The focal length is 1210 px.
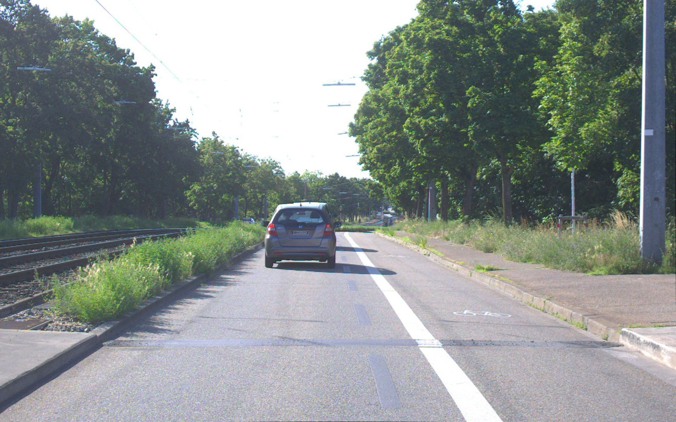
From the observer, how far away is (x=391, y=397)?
9.33 metres

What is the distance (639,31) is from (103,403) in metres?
29.2

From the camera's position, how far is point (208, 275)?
2229cm

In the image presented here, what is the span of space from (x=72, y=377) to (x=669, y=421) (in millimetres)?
4828

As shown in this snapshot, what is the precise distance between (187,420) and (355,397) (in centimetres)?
158

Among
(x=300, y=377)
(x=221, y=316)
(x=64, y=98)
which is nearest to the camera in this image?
(x=300, y=377)

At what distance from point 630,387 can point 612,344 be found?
3.34 metres

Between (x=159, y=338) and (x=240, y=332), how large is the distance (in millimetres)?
1069

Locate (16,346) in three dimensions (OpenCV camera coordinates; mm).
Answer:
(-2947, 1284, 11136)

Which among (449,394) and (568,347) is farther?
(568,347)

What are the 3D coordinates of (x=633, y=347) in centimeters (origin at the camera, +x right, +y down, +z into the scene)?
(319, 150, 1295)

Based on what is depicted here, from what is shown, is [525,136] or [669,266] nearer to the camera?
[669,266]

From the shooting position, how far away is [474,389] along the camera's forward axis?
32.3 feet

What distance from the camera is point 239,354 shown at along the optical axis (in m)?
11.8

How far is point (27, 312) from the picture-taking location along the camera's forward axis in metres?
14.9

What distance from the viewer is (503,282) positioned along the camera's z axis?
23575 millimetres

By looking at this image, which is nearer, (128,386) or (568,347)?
(128,386)

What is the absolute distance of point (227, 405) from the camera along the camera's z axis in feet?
29.0

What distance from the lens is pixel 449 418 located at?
28.0 ft

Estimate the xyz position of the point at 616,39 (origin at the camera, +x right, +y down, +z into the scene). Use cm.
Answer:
(819, -486, 3524)

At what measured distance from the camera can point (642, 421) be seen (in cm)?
860

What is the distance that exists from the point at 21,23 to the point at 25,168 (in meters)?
8.14

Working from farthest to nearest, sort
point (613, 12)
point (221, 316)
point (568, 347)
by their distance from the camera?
1. point (613, 12)
2. point (221, 316)
3. point (568, 347)
